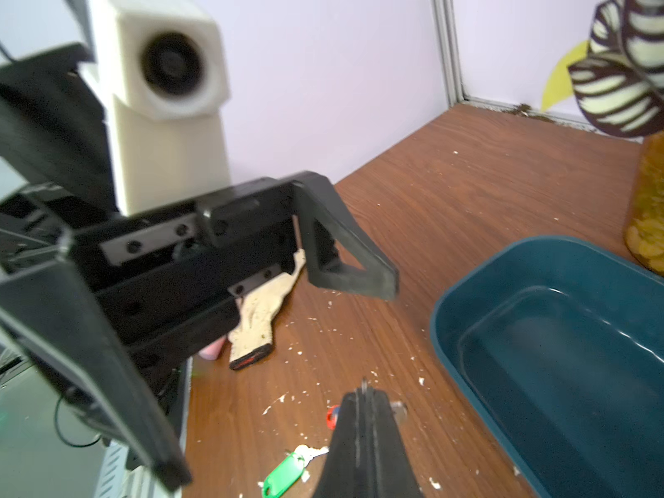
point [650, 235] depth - 23.5 cm.
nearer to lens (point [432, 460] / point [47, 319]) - Point [47, 319].
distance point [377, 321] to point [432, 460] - 15.0 cm.
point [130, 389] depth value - 8.9 cm.
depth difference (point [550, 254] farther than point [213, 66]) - 14.9 cm.
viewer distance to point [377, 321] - 35.8 cm.
